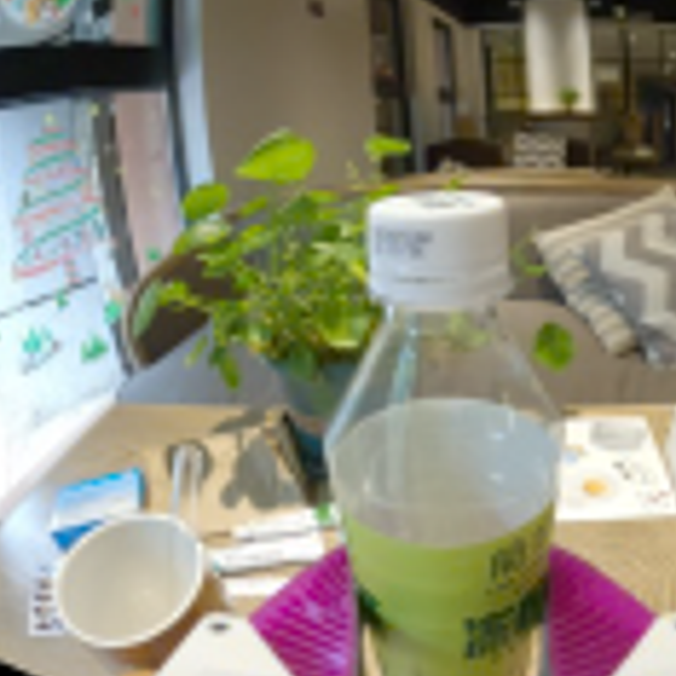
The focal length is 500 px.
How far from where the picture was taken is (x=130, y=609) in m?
0.235

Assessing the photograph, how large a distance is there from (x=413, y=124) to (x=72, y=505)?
4.414m

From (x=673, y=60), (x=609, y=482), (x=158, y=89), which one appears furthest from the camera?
(x=673, y=60)

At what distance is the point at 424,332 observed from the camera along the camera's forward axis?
0.094 metres

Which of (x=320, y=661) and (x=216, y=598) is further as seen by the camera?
(x=216, y=598)

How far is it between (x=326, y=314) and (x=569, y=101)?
4907mm

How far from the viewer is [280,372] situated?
429mm

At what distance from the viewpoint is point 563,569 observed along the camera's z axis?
113 mm

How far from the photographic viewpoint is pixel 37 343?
1172mm

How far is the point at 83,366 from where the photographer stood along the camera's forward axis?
1342 mm

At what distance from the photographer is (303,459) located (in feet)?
1.518

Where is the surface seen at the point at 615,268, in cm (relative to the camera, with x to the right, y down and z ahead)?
(63.3, -16.7, 103.6)

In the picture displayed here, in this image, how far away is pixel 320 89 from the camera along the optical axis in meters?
2.499

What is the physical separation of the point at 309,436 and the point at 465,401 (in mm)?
370

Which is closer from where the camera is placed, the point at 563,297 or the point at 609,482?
the point at 609,482

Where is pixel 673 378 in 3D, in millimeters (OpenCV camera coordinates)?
(671, 82, 859)

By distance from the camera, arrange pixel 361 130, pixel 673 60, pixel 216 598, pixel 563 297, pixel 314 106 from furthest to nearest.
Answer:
pixel 673 60
pixel 361 130
pixel 314 106
pixel 563 297
pixel 216 598

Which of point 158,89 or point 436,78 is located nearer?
point 158,89

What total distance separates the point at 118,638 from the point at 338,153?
2839 mm

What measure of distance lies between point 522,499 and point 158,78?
1833mm

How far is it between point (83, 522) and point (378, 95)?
3744 millimetres

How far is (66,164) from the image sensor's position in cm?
122.5

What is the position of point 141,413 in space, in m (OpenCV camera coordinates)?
(-0.267, 0.096, 0.633)
